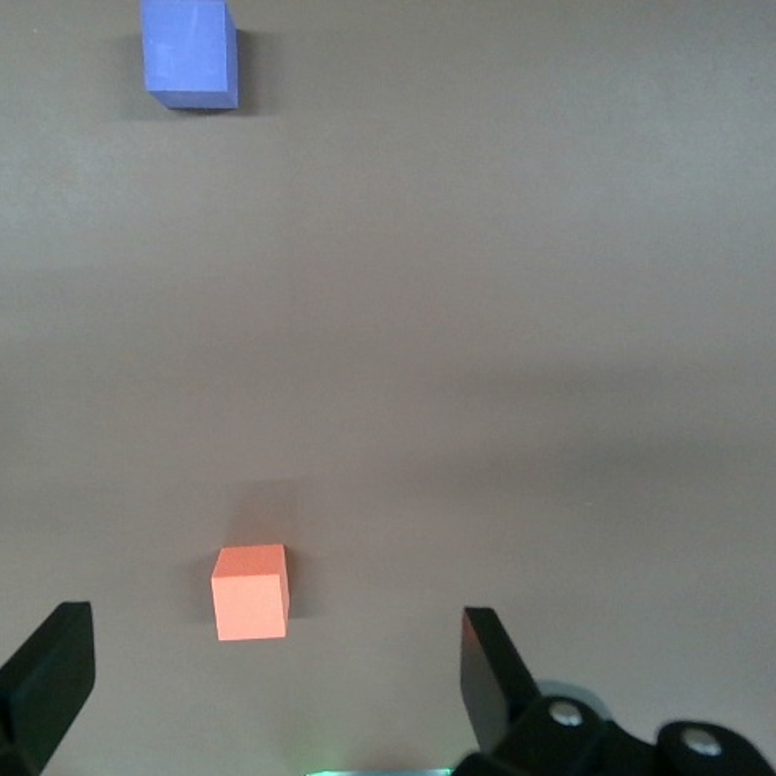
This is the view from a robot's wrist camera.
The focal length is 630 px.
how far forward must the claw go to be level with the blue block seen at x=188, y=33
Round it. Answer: 31 cm
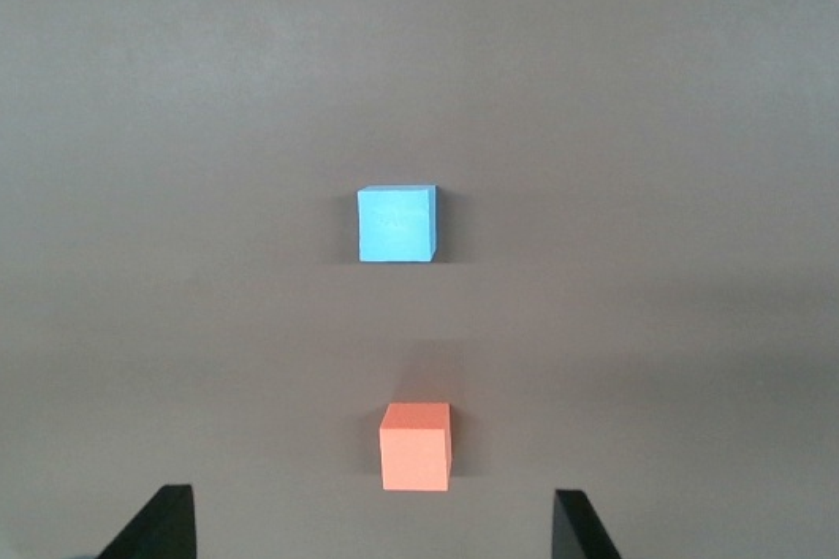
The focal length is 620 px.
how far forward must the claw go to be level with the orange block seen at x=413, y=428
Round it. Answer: 39 cm
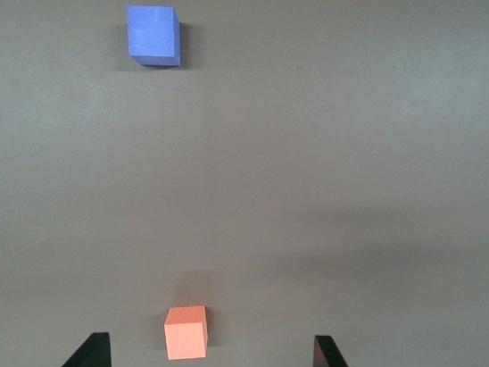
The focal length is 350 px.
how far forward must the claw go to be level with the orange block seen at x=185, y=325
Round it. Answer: 36 cm
